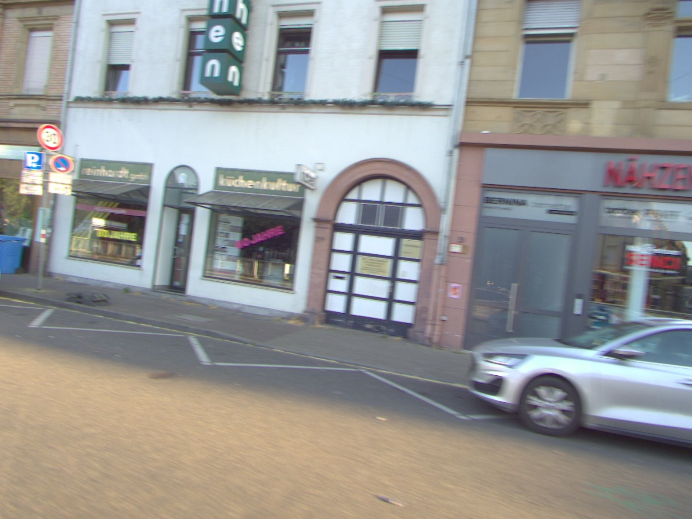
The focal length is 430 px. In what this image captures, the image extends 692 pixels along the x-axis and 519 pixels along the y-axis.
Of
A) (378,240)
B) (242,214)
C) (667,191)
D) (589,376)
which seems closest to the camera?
(589,376)

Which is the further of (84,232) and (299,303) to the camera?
(84,232)

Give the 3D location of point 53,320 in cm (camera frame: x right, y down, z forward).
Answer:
(-531, 109, 820)

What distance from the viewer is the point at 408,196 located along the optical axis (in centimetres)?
1015

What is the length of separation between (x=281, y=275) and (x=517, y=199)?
22.6 feet

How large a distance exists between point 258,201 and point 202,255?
241 cm

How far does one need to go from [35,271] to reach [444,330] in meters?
12.4

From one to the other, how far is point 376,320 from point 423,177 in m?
3.39

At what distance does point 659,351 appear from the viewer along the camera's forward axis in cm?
557

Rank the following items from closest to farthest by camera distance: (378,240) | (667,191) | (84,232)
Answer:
(667,191)
(378,240)
(84,232)

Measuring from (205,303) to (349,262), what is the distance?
4.06 meters

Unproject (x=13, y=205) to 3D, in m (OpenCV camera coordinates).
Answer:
(-12.36, -1.94, 16.97)

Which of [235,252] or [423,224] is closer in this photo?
[423,224]

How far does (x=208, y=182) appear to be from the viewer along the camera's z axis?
38.8ft

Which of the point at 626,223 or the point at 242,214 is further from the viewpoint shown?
the point at 242,214

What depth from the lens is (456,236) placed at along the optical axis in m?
9.50

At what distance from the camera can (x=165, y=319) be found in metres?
9.32

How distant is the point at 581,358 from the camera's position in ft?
15.1

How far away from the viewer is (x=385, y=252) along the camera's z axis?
1031cm

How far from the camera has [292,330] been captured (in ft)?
31.4

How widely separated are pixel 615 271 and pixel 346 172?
775cm

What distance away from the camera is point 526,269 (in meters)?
9.02

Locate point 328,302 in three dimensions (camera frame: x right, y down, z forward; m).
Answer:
(-0.41, 1.04, 10.70)
